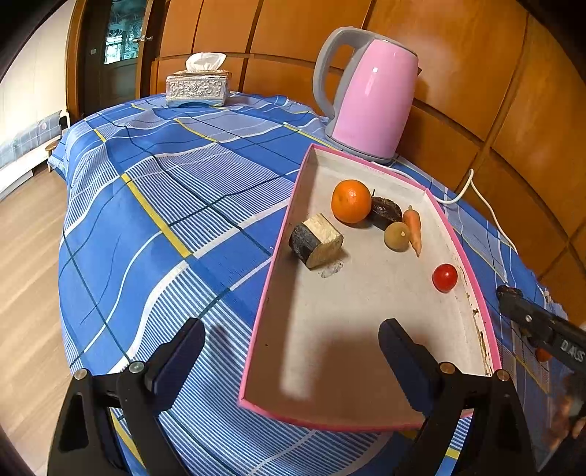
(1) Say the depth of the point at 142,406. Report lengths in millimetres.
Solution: 45
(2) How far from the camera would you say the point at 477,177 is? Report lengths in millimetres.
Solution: 385
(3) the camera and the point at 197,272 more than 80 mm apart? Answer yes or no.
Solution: yes
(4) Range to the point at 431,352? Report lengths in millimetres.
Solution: 138
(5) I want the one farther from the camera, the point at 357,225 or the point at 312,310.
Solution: point at 357,225
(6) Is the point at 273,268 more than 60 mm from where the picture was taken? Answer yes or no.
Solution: yes
